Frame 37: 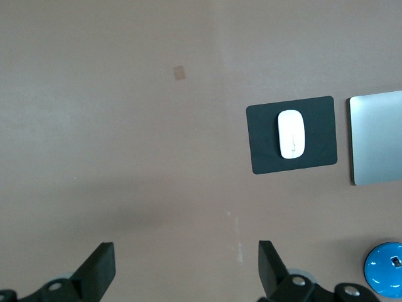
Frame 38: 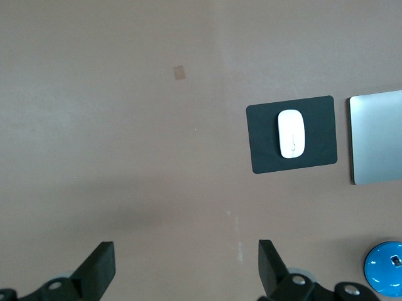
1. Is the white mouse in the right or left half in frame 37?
Right
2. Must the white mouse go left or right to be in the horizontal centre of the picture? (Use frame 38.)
Left
